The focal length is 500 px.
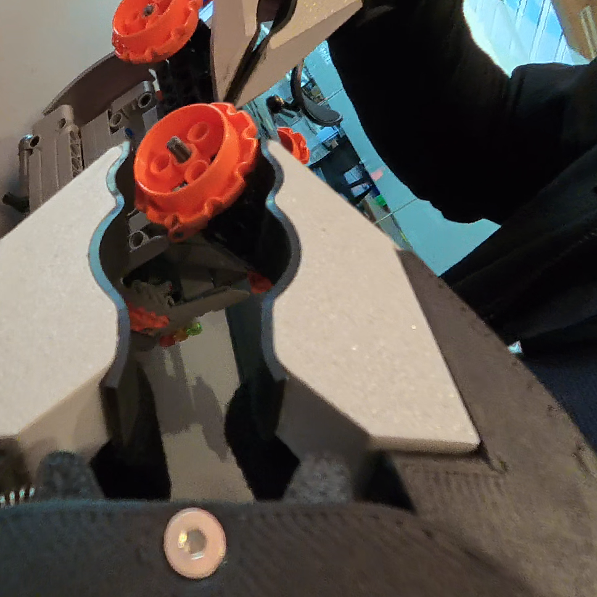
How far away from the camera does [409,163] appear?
403mm

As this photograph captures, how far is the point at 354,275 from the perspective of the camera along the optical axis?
0.301ft

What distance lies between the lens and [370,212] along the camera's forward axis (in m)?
3.408

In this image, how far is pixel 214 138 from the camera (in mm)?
128

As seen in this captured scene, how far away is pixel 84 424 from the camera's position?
0.069m

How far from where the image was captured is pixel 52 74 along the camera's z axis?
0.938ft

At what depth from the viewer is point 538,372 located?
296mm

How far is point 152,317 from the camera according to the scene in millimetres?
173

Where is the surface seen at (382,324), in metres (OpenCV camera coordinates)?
(0.012, 0.002, 0.084)

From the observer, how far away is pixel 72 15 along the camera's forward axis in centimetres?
35.2

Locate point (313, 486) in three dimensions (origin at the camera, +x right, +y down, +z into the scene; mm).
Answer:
(1, 20, 64)
